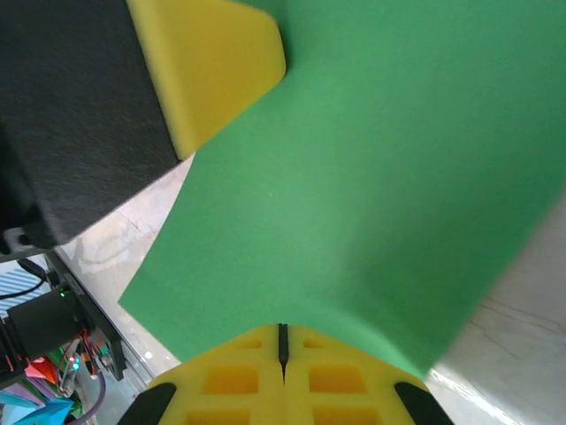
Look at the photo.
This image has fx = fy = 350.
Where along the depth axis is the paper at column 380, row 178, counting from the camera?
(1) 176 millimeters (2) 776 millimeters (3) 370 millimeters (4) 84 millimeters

(4)

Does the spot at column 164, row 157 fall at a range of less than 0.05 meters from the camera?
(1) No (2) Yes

(1)

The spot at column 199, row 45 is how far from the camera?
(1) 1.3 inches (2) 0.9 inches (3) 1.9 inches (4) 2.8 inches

(4)

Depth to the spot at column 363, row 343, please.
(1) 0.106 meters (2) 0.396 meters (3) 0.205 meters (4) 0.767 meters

(1)

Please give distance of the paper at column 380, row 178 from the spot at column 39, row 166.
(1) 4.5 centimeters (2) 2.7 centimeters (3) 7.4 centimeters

(3)

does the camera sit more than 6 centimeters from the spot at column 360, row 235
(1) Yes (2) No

(1)

